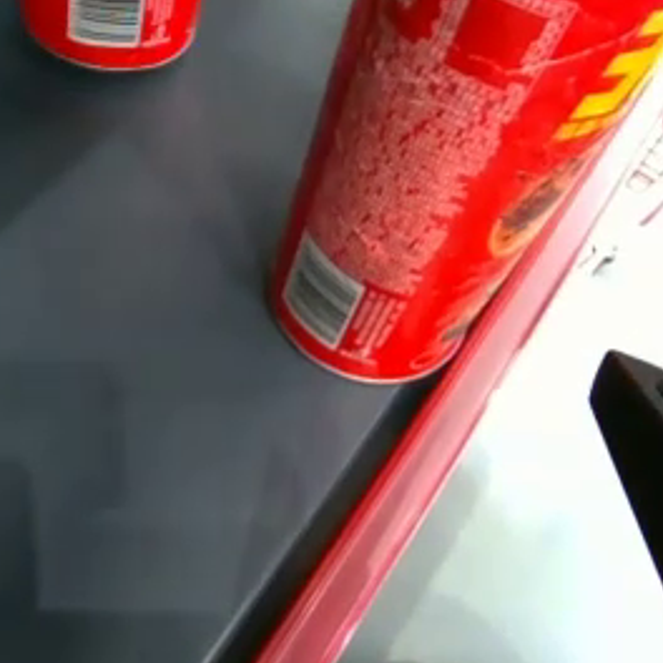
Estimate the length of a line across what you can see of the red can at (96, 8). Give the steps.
Actual size ≈ 6.1 cm
Opposite edges: (23, 8), (199, 8)
Size in pixels = 199 − 23 = 176 px
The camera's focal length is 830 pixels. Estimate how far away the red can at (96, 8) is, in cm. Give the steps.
Depth = focal length × actual size ÷ size in pixels = 830 × 6.1 ÷ 176 = 28.8 cm
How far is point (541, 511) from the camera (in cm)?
129.3
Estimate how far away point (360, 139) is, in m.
0.19
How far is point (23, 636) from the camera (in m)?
0.21
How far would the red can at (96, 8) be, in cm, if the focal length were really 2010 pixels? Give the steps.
Depth = focal length × actual size ÷ size in pixels = 2010 × 6.1 ÷ 176 = 69.7 cm
